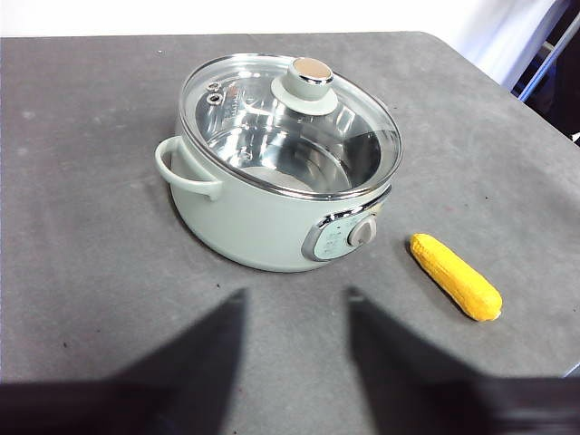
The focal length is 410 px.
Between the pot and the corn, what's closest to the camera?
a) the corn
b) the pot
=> b
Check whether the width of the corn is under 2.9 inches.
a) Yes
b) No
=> a
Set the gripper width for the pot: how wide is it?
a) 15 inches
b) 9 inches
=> b
